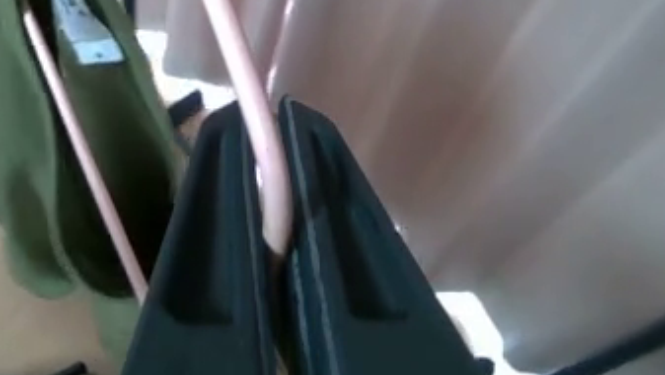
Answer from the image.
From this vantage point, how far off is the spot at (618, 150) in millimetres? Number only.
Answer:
728
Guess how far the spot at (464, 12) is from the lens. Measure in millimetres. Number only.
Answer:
718
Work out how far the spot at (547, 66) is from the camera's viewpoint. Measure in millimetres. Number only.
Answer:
707
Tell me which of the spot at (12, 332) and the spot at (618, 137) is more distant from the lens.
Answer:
spot at (12, 332)
